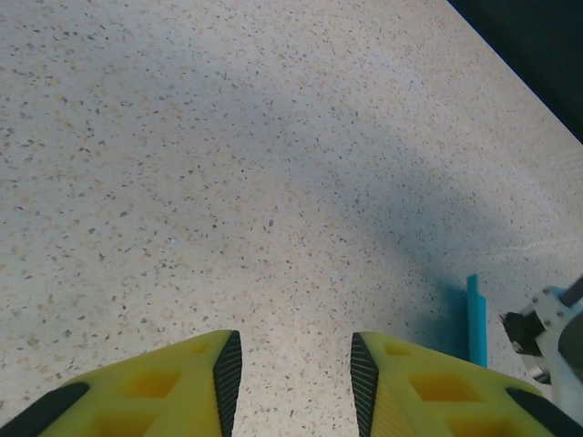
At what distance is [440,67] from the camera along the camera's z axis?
417mm

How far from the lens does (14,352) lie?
16.5 centimetres

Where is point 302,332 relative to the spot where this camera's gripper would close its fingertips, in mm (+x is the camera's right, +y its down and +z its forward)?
(7, 45, 150)

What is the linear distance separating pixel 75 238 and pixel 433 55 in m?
0.414

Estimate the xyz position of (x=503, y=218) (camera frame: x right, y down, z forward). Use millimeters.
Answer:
(246, 0, 409)

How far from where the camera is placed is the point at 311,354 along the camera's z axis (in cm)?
24.2

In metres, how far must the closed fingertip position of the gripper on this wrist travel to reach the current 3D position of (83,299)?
0.143

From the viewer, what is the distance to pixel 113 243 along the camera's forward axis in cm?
19.7

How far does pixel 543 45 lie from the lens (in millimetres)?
489

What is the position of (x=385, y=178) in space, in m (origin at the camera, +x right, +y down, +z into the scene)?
(0.086, -0.036, 0.322)

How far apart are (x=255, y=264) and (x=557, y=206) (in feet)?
1.543

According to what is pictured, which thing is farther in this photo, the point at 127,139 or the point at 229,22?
the point at 229,22

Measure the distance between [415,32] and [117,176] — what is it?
0.371 metres

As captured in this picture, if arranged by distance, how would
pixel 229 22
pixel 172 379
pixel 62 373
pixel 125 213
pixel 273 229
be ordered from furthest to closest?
pixel 229 22 → pixel 273 229 → pixel 125 213 → pixel 62 373 → pixel 172 379

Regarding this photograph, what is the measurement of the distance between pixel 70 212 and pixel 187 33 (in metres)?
0.151

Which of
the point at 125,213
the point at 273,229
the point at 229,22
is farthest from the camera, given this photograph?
the point at 229,22

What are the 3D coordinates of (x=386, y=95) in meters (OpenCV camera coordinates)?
(0.095, -0.122, 0.352)

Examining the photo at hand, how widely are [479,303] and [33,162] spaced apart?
34.9 centimetres

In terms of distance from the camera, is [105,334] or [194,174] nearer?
[105,334]

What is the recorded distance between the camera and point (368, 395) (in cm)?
7.5

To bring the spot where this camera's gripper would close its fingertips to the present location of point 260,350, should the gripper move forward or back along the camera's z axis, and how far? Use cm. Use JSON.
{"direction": "forward", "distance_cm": 13.2}

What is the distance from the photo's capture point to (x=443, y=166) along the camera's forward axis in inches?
14.64

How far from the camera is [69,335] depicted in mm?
177

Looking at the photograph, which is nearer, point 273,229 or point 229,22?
point 273,229

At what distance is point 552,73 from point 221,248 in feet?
1.860

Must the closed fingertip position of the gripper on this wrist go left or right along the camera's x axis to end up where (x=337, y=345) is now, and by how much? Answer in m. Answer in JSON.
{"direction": "right", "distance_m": 0.032}

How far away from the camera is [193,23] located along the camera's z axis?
0.846ft
